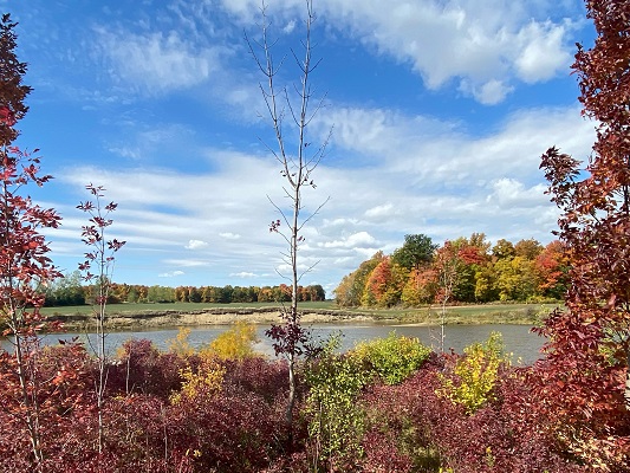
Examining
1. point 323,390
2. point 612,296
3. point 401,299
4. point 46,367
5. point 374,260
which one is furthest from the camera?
point 374,260

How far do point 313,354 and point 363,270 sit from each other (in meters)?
66.7

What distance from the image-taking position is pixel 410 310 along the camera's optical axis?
160 ft

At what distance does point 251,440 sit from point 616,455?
355cm

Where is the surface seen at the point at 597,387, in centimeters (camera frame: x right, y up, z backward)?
(216, -115, -328)

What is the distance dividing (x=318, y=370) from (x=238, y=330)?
5.93 metres

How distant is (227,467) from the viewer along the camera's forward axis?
15.0 feet

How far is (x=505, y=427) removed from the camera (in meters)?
4.41

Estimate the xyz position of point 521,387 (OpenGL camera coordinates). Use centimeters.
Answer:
(261, -190, -541)

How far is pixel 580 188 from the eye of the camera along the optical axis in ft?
11.2

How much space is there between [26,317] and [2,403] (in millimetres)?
682

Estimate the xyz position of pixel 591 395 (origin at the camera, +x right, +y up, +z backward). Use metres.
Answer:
(2.09, -1.20, -3.25)

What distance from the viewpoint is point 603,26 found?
3.40 metres

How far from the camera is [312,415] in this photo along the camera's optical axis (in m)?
5.83

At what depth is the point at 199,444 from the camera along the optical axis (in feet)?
14.4

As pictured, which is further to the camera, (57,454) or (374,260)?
(374,260)

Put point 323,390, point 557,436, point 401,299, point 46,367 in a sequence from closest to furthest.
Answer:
1. point 557,436
2. point 46,367
3. point 323,390
4. point 401,299

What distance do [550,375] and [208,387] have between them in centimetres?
549

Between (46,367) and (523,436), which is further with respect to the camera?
(46,367)

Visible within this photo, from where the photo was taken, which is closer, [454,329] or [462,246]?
[454,329]

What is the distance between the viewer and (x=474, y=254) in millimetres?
47874

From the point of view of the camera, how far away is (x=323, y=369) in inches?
287

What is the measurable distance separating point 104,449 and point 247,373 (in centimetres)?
576
